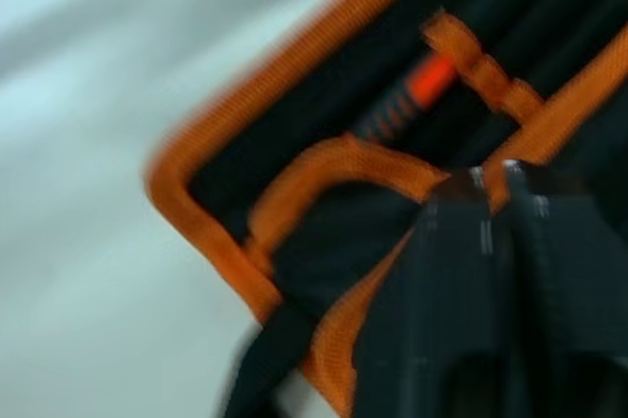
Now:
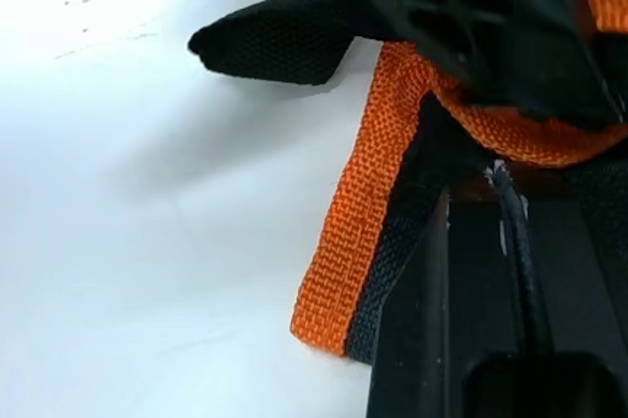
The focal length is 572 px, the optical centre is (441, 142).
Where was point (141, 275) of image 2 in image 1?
[210, 356]
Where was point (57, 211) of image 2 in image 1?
[157, 327]
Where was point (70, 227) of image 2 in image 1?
[166, 335]
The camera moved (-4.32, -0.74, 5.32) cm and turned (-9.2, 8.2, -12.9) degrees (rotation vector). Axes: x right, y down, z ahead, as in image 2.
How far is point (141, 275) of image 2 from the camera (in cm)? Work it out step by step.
Match in image 1: (210, 356)
Lens distortion: small
With the camera's turn undone = (210, 356) rotated by (9.2, -8.2, 12.9) degrees = (86, 202)
Disparity in y = 202 - 275 = -73 px
Pixels from centre = 202 - 142 = 60 px
Depth = (focal length * move down - pixels from centre * move ahead) / disparity = (572 * (-0.74) - 60 * 5.32) / (-73) = (-423.28 - 319.2) / (-73) = -742.48 / (-73) = 10.2 cm
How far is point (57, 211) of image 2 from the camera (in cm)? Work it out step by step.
Match in image 1: (157, 327)
Lens distortion: small
With the camera's turn undone = (157, 327) rotated by (9.2, -8.2, 12.9) degrees = (31, 162)
Disparity in y = 162 - 211 = -49 px
Pixels from centre = 162 - 142 = 20 px
Depth = (focal length * move down - pixels from centre * move ahead) / disparity = (572 * (-0.74) - 20 * 5.32) / (-49) = (-423.28 - 106.4) / (-49) = -529.68 / (-49) = 10.8 cm
